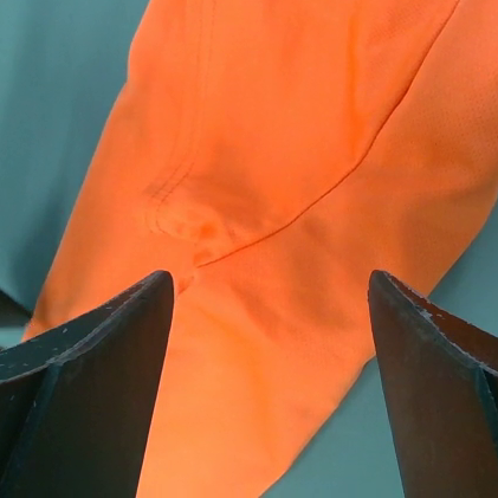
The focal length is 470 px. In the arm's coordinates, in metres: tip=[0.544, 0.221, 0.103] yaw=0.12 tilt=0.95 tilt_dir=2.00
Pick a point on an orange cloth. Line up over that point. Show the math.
Orange cloth: pixel (332, 90)
Spot straight below the gripper: (325, 265)
Error right in the picture ~ 0.002 m
Error up in the picture ~ 0.078 m
Picture right, in the arm's axes = (cos(yaw), sin(yaw)) = (cos(0.12), sin(0.12)) = (0.993, 0.120)
Picture up, in the arm's axes = (-sin(yaw), cos(yaw)) = (-0.120, 0.993)
Move = error right * picture right + error up * picture up = 0.002 * (0.993, 0.120) + 0.078 * (-0.120, 0.993) = (-0.007, 0.078) m
New position = tip + move = (0.544, 0.221) + (-0.007, 0.078) = (0.537, 0.299) m
Length of the move = sqrt((-0.007)**2 + 0.078**2) = 0.078 m
Lined up to begin with (within 0.02 m)? 0.078 >= 0.02, so no
